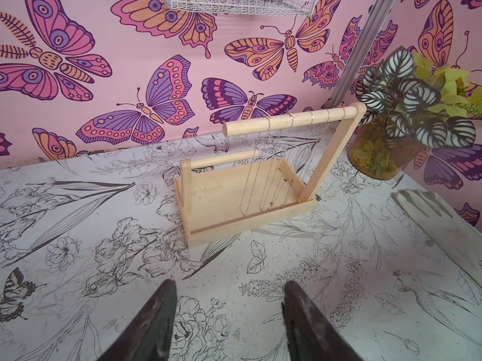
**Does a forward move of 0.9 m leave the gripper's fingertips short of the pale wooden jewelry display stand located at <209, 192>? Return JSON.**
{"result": false}

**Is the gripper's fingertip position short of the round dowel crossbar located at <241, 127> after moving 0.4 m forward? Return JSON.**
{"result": false}

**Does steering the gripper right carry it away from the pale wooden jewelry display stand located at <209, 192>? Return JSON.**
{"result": true}

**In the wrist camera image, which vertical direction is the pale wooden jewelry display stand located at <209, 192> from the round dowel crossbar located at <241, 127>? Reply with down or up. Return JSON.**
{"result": "down"}

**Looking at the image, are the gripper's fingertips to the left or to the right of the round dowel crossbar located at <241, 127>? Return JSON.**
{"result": "left"}

